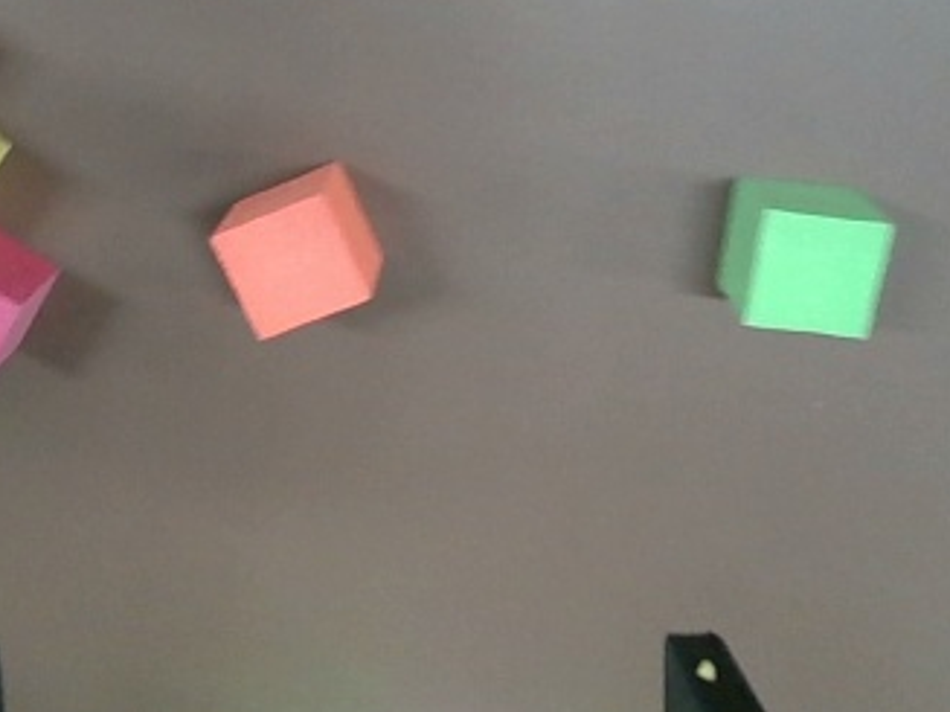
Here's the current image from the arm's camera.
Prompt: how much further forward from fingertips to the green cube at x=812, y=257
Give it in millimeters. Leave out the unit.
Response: 370

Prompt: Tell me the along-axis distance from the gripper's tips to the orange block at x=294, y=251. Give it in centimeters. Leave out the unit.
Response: 39.2

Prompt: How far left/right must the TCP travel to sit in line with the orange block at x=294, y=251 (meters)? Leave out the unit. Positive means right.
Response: -0.042

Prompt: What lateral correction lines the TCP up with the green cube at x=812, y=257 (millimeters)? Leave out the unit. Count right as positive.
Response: +204

